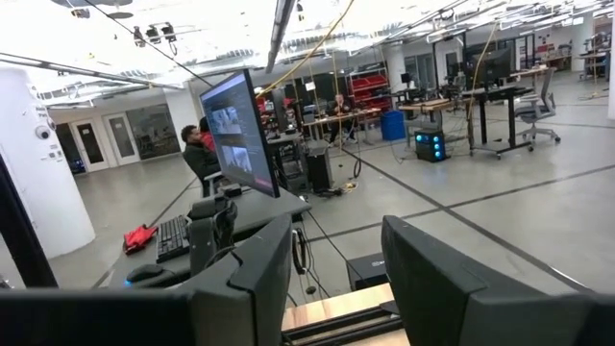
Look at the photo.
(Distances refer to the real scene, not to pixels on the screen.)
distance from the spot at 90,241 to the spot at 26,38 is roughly 2.45 m
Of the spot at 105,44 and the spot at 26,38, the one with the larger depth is the spot at 105,44.
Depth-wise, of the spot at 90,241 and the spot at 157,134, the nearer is the spot at 90,241.
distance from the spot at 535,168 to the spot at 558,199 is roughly 0.97 m
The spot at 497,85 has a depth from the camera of 4.24 m.
